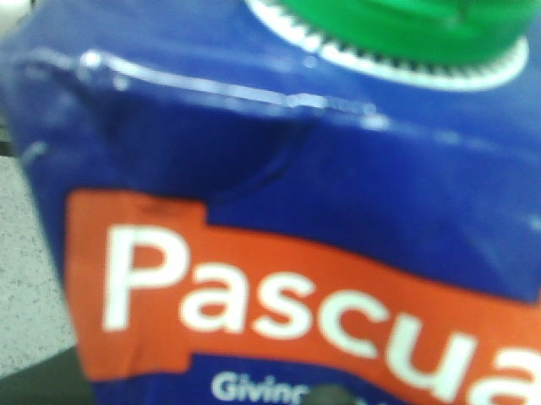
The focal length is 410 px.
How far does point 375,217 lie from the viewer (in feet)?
0.207

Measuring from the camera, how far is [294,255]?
0.067 metres

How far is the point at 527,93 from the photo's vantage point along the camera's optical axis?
7.4 centimetres

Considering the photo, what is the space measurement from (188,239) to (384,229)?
3.1cm

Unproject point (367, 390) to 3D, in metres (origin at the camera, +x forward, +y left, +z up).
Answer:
(0.075, -0.017, -0.037)

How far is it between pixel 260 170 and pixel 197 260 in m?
0.019

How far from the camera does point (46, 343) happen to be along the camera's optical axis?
22.1 centimetres

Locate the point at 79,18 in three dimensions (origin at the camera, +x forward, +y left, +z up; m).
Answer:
(0.062, 0.029, 0.025)

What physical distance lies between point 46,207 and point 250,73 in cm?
3.8

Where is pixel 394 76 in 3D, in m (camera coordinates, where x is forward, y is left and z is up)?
(0.071, -0.021, 0.018)

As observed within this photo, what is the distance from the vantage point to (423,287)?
0.067 m

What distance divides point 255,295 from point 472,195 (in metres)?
0.037

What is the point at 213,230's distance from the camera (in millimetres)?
66

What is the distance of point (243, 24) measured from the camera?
0.233ft

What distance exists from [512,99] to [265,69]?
0.142 feet

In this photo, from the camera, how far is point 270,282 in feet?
0.228

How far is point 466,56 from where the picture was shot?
0.082 meters

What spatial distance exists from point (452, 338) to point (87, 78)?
68mm
